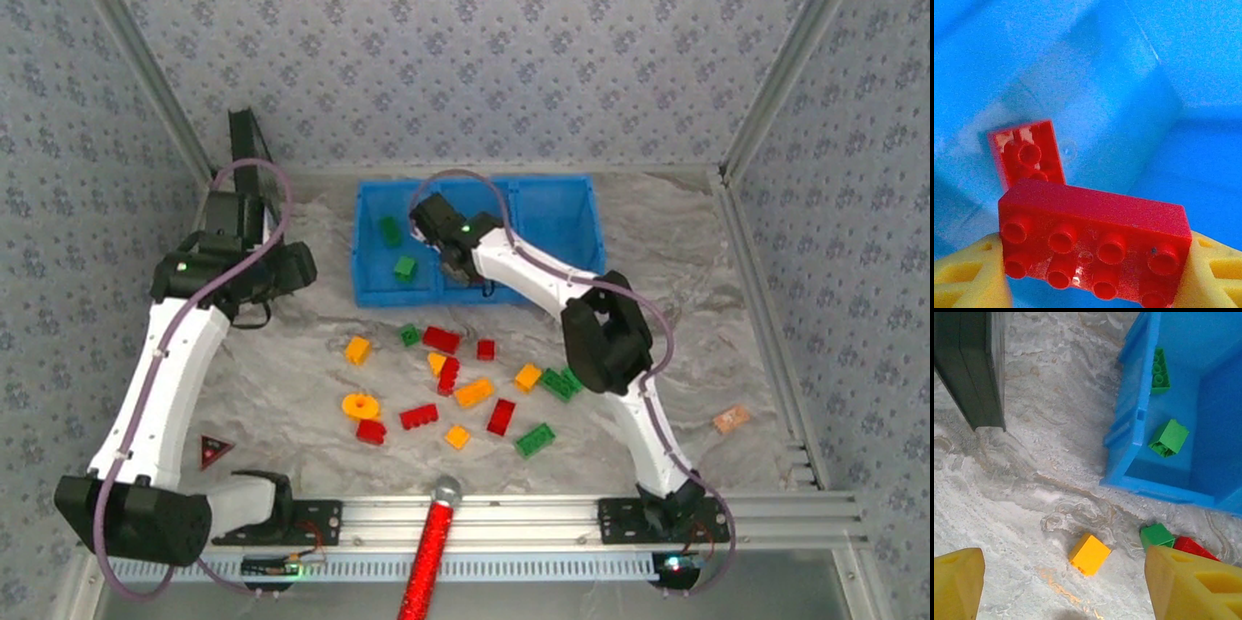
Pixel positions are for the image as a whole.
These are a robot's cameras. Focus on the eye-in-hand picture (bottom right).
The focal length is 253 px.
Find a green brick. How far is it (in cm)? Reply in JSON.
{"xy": [1157, 535], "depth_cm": 32.6}
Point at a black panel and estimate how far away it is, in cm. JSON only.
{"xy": [967, 363], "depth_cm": 18.4}
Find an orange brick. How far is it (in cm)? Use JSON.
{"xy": [1089, 554], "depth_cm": 30.0}
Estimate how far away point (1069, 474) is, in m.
0.34
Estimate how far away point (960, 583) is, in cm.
7.4
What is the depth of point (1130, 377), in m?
0.32
